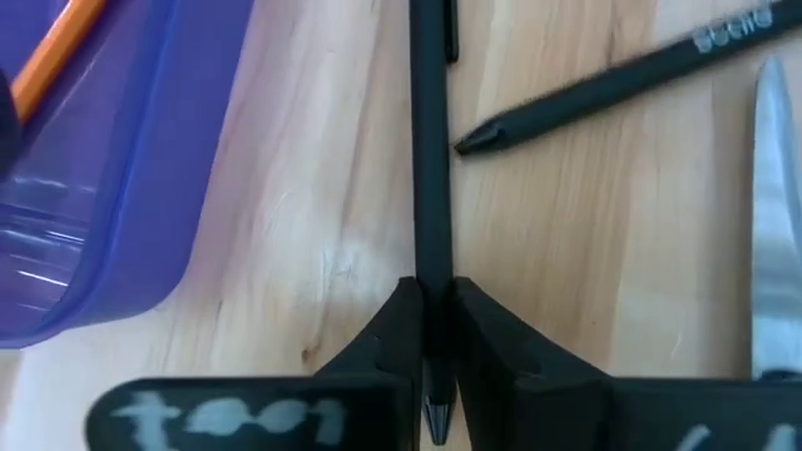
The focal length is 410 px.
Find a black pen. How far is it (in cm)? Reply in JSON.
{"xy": [430, 149], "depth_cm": 9.6}
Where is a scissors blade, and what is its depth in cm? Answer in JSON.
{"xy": [771, 226], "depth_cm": 8.6}
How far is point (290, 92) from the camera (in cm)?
10.7
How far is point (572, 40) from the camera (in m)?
0.096
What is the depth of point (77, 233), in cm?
11.5
